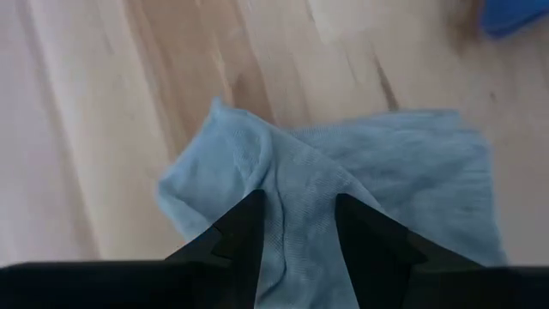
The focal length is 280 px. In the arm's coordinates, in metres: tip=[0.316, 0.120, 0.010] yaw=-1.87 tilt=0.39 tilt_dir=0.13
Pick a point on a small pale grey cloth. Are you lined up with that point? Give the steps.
Small pale grey cloth: pixel (344, 185)
Going straight down, the gripper lands at: (303, 202)
Offset right in the image ≈ 0.017 m
Offset up in the image ≈ 0.007 m
Image right, in the arm's axes = (cos(yaw), sin(yaw)) = (cos(-1.87), sin(-1.87)) = (-0.295, -0.956)
Image up, in the arm's axes = (-sin(yaw), cos(yaw)) = (0.956, -0.295)
Move = offset right × image right + offset up × image up = 0.017 × (-0.295, -0.956) + 0.007 × (0.956, -0.295) = (0.002, -0.018) m
Goal = tip + move = (0.316, 0.120) + (0.002, -0.018) = (0.318, 0.102) m
Length of the move = √(0.002² + (-0.018)²) = 0.018 m
Lined up (within 0.02 m)? 0.018 < 0.02, so yes
